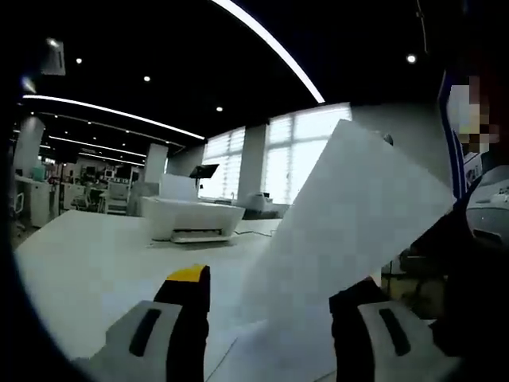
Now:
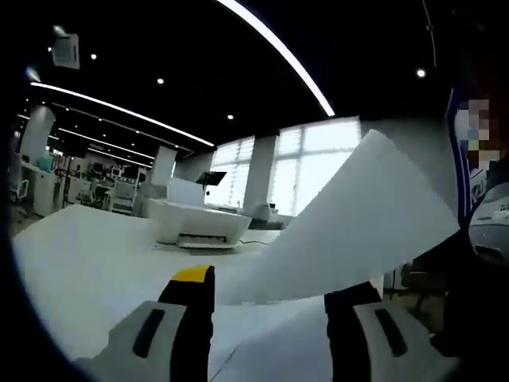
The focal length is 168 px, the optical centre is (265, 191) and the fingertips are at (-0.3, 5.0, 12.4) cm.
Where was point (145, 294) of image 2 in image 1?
[142, 292]
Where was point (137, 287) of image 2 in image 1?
[134, 286]
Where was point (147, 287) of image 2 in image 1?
[145, 285]
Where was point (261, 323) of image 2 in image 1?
[258, 321]
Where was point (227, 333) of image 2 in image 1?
[223, 331]
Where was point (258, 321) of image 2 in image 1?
[256, 319]
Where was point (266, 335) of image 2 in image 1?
[263, 332]
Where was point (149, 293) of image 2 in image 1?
[146, 291]
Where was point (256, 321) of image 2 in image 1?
[253, 319]
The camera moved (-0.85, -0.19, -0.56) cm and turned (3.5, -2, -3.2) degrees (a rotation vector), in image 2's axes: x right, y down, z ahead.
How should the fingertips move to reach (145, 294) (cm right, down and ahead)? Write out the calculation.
In image 1: (142, 292)
Lens distortion: too large to triangulate
Depth ≈ 18.7 cm
Right of the camera ≈ -20.5 cm
Down from the camera ≈ 17.4 cm
From the fingertips = (right, down, depth) - fingertips = (-20.5, 17.4, 18.7) - (-0.3, 5.0, 12.4) = (-20.2, 12.4, 6.3) cm
Between the fingers? no
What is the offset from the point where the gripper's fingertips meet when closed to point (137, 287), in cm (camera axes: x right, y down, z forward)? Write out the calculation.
In image 1: (134, 286)
Lens distortion: too large to triangulate
Depth ≈ 19.3 cm
Right of the camera ≈ -22.9 cm
Down from the camera ≈ 17.1 cm
From the fingertips = (right, down, depth) - fingertips = (-22.9, 17.1, 19.3) - (-0.3, 5.0, 12.4) = (-22.6, 12.1, 6.9) cm
Between the fingers? no
